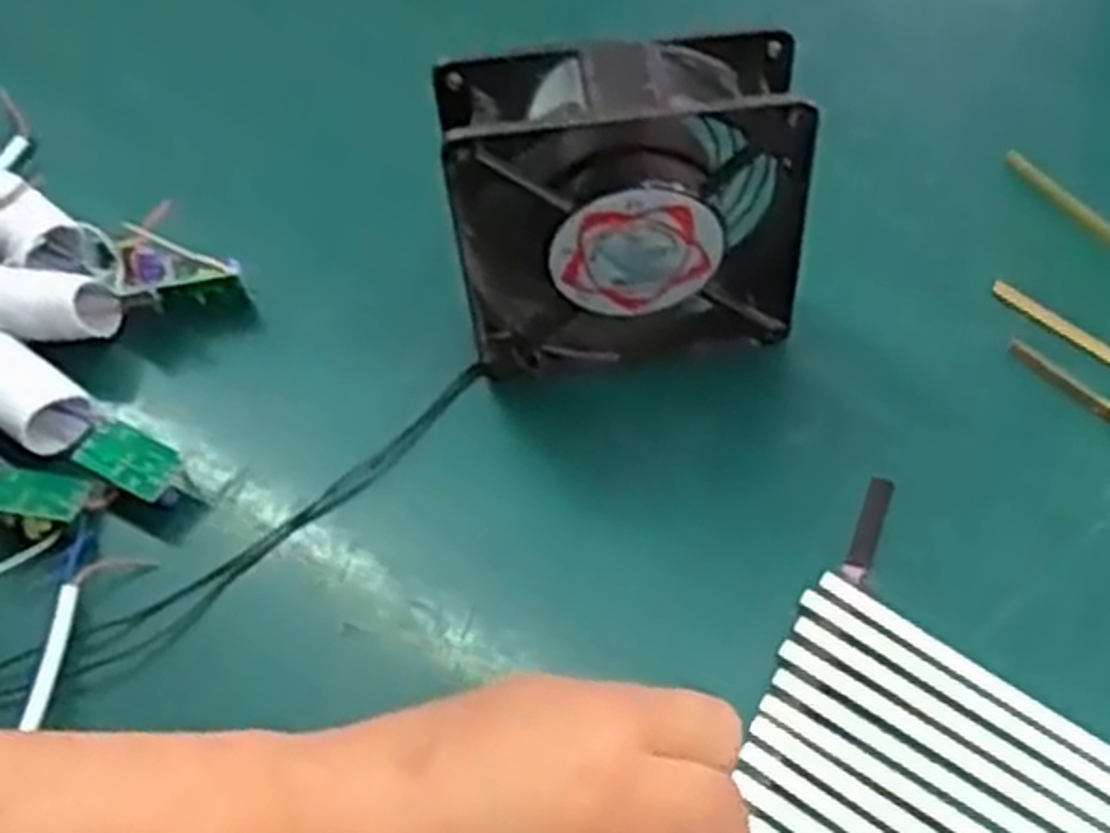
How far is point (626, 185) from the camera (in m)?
0.431
